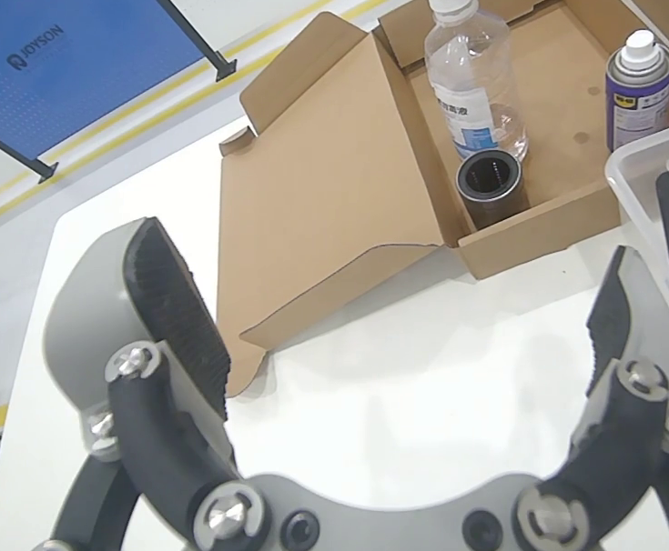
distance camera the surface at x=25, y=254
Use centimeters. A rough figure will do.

Approximately 277 cm.

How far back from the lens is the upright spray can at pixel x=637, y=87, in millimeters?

That's 258 mm.

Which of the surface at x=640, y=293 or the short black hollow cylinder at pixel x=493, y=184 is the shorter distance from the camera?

That would be the surface at x=640, y=293.

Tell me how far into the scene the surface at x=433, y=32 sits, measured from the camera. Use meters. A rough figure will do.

The surface at x=433, y=32 sits about 0.29 m away.

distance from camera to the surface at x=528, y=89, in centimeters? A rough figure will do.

Approximately 41 cm.

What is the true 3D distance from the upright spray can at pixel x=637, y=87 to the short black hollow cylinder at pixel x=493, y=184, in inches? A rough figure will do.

About 5 in, straight-line.

